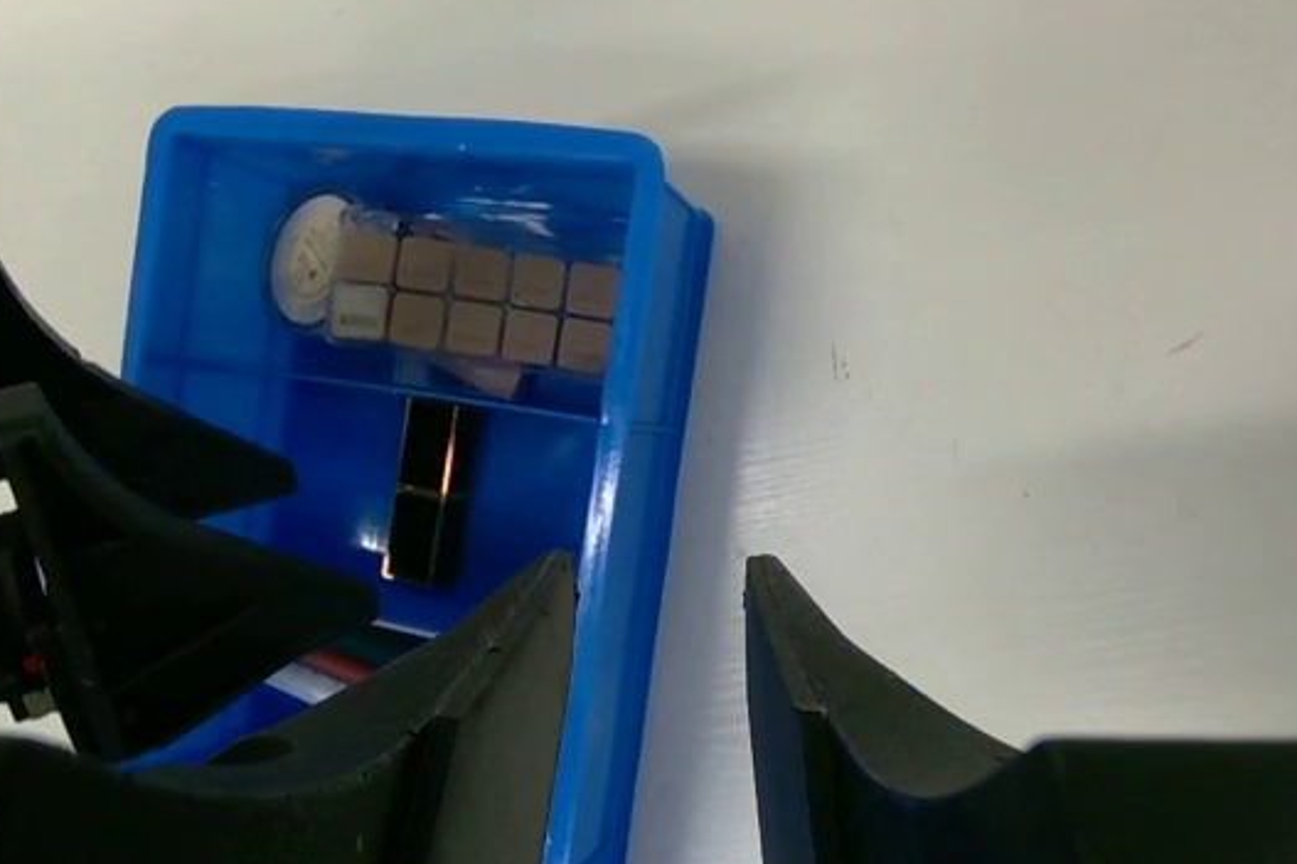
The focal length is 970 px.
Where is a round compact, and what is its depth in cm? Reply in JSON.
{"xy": [308, 242], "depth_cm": 38.5}
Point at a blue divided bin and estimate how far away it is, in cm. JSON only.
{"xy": [599, 464], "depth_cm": 30.3}
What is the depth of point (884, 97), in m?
0.362
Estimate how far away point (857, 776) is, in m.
0.068
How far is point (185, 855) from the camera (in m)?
0.047
